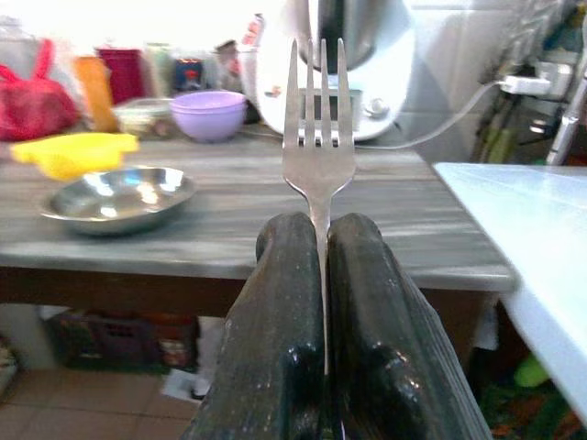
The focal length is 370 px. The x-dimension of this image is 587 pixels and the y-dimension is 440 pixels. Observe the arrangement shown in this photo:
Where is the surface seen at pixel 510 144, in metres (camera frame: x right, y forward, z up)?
(0.454, 0.765, 0.145)

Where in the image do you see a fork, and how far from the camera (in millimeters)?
(318,167), 121 millimeters

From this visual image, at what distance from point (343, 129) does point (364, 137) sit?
54.7cm

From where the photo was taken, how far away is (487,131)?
2.774 ft

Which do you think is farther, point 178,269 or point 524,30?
point 524,30

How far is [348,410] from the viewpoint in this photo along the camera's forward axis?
6.5 centimetres

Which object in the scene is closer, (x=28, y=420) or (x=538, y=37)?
(x=538, y=37)

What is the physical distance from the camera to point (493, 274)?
31.4 centimetres

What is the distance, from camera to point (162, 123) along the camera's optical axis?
0.722 meters

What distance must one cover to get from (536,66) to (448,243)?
530mm

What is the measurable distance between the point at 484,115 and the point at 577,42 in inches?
9.24

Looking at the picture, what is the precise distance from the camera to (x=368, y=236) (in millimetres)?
82

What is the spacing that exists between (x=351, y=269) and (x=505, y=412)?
994 millimetres

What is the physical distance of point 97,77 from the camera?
2.300 feet

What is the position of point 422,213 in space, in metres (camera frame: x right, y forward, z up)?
(0.150, 0.424, 0.001)

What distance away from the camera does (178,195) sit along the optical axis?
0.426 metres

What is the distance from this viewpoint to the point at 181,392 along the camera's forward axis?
103.4cm

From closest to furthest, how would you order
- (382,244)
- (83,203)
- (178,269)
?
(382,244), (178,269), (83,203)
